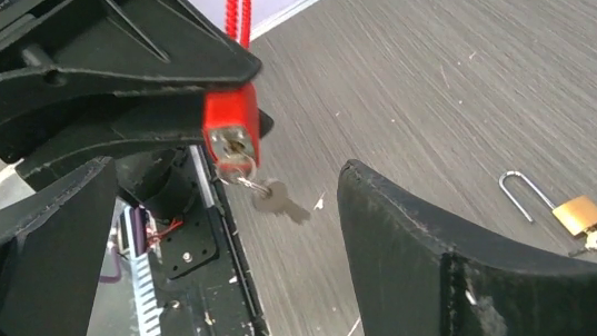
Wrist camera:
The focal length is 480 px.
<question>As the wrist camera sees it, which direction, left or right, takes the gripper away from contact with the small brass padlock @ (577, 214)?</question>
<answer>left</answer>
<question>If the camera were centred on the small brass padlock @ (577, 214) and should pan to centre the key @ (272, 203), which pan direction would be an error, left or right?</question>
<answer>right</answer>
